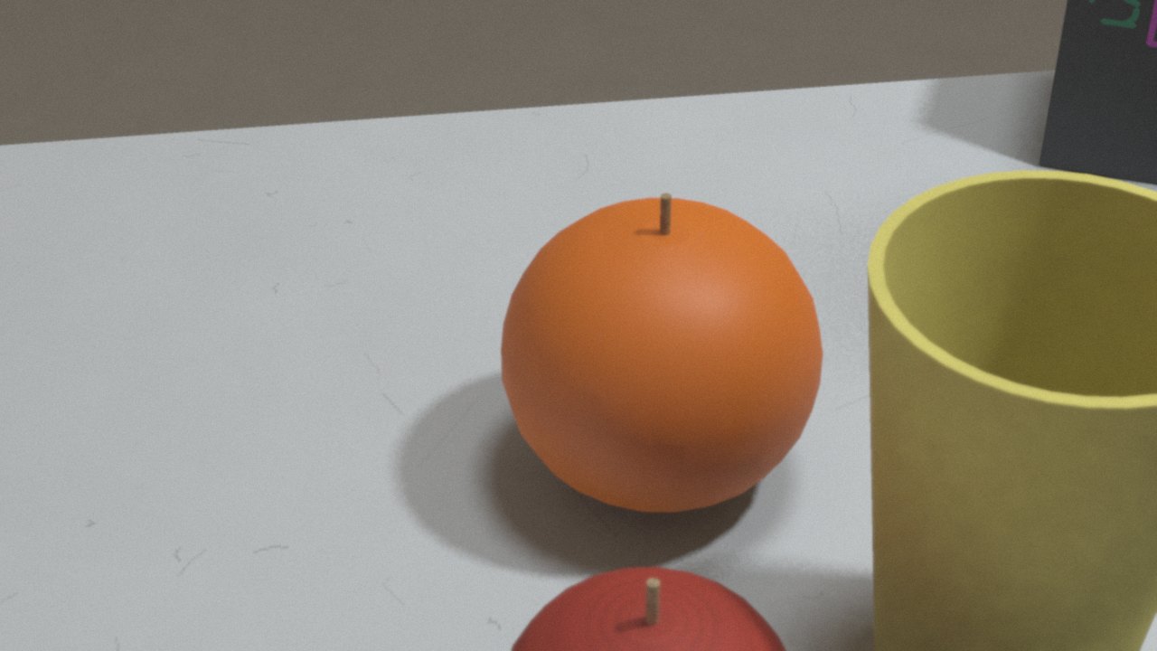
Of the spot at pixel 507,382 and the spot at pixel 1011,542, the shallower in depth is the spot at pixel 1011,542.
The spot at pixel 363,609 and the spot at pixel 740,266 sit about 12.0 cm from each other.
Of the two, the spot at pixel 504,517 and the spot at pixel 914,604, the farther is the spot at pixel 504,517.
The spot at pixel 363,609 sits 44.5 cm from the camera.
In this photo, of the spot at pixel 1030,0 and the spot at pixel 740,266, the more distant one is the spot at pixel 1030,0.
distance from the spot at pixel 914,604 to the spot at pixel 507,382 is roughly 11.6 cm
